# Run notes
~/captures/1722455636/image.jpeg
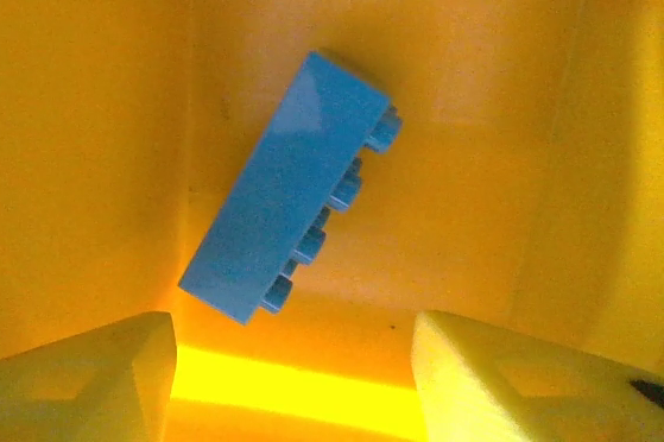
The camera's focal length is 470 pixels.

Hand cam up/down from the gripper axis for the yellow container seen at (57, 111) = up
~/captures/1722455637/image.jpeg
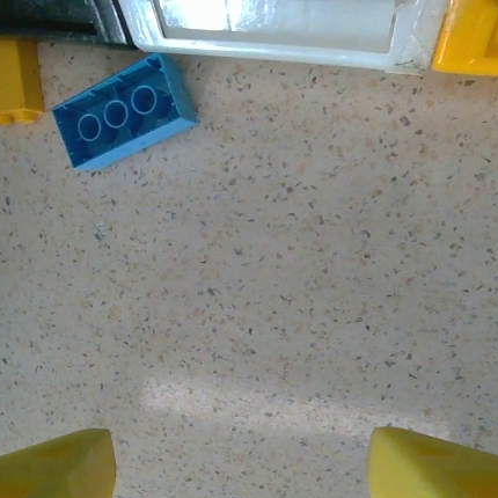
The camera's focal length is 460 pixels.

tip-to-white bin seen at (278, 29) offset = 0.015 meters right, 0.083 meters up, 0.126 meters forward
